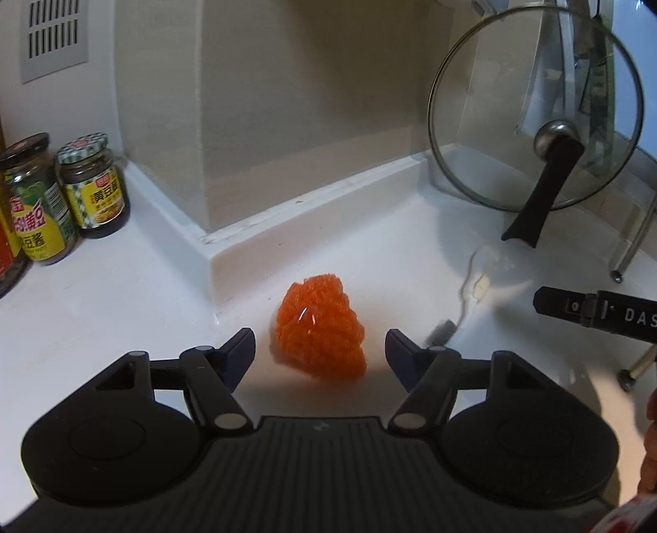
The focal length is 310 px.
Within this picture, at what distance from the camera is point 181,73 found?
0.448 ft

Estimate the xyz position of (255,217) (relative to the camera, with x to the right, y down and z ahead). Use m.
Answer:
(-0.045, -0.030, 0.212)

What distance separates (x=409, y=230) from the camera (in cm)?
33.0

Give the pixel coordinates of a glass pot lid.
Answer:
(534, 107)

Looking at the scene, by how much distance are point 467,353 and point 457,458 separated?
18.6 cm

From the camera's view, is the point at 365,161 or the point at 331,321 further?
the point at 365,161

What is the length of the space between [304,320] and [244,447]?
0.104 m

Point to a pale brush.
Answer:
(468, 299)

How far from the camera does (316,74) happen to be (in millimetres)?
182

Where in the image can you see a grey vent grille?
(53, 37)

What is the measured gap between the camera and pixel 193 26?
11.1 centimetres

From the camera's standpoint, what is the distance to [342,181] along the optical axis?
27.1 cm

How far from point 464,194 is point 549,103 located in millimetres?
238

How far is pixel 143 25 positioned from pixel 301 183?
186 mm

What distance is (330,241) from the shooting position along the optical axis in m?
0.280

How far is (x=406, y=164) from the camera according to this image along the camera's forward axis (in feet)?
1.122

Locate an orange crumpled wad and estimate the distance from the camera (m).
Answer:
(322,328), 0.155 m

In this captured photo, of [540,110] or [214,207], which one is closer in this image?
[214,207]

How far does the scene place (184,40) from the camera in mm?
121

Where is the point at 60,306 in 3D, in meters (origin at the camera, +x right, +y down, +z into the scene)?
(-0.224, 0.040, 0.192)

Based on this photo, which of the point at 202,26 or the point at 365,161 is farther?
the point at 365,161
